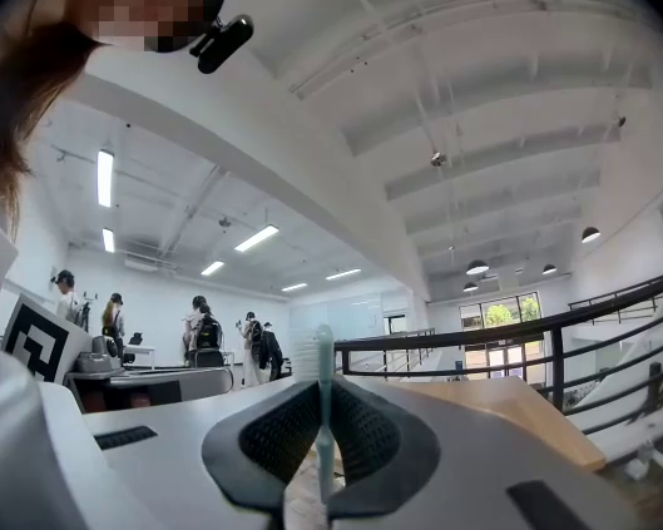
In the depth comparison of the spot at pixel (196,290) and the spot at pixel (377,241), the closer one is the spot at pixel (377,241).
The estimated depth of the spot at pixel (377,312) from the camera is six hundred sixty centimetres.
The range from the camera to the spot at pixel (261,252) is six hundred seven centimetres.
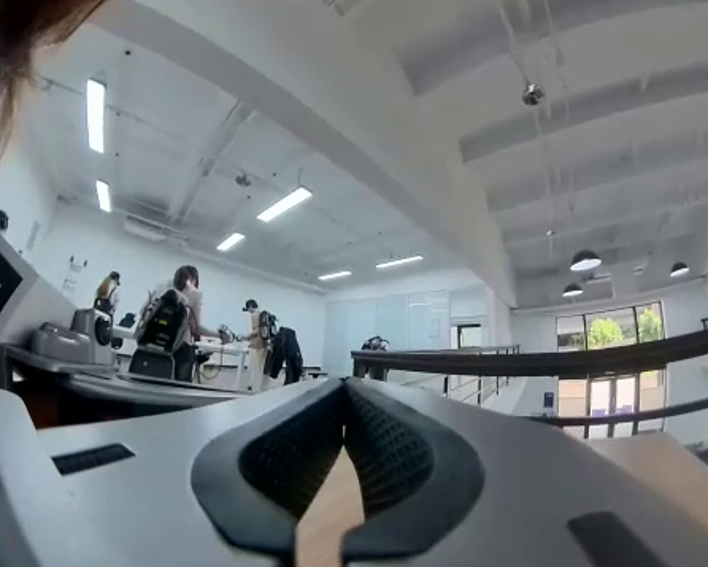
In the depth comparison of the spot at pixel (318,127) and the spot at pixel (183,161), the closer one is the spot at pixel (318,127).
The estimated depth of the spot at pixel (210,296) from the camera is five hundred ninety-nine centimetres.
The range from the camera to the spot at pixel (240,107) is two hundred thirty-two centimetres.
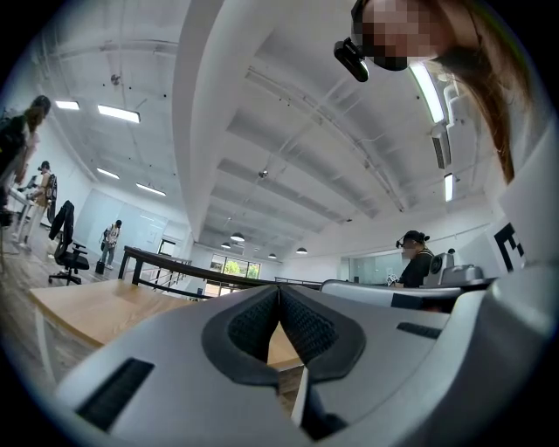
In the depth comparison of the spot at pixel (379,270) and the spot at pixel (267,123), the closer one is the spot at pixel (267,123).
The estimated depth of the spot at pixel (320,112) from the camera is one hundred eighty-nine centimetres.
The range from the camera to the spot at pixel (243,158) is three hundred fifty-six centimetres.
